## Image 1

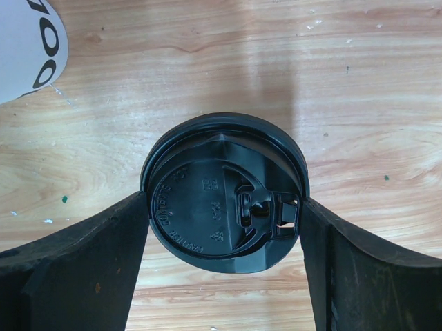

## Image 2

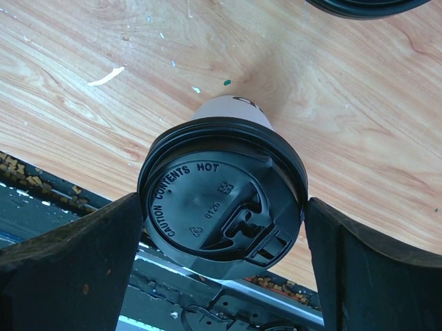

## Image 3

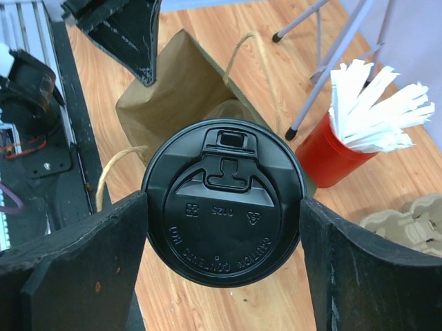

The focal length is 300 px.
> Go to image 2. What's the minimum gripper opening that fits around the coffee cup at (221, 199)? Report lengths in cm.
8.5
